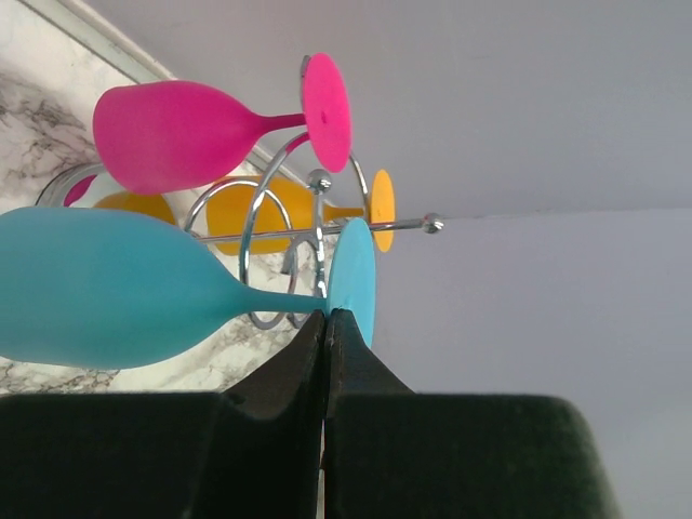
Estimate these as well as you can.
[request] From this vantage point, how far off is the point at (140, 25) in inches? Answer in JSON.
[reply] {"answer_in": 16.0}
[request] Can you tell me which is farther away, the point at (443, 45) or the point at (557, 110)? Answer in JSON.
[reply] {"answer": "point at (557, 110)"}
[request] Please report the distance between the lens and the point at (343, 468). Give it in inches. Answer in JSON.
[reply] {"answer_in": 1.2}
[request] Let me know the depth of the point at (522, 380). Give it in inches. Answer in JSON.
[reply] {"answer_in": 33.5}
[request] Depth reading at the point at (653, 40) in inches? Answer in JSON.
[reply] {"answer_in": 15.4}
